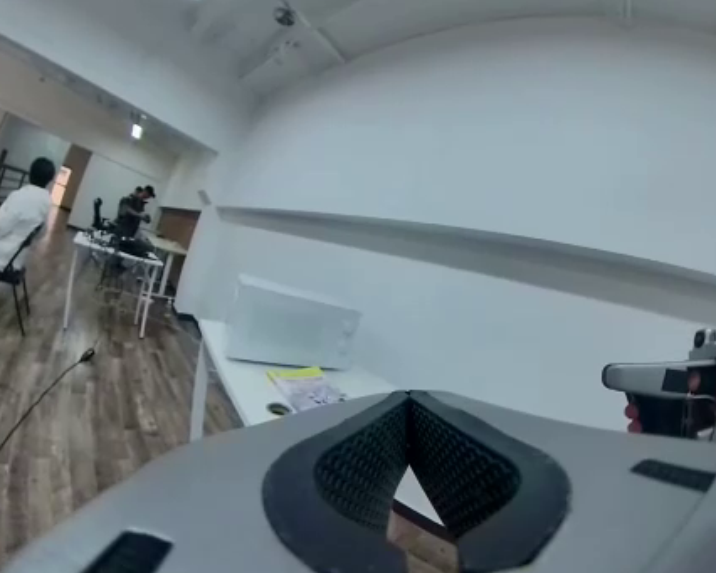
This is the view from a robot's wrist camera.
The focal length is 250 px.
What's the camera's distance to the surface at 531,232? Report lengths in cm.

81.4 cm

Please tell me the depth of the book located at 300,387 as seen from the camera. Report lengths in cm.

74.0 cm

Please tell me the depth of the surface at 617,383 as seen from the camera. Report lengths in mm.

150 mm

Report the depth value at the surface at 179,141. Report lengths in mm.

4719 mm

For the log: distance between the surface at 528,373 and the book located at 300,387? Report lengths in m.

0.868 m

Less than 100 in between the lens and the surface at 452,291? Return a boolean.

True

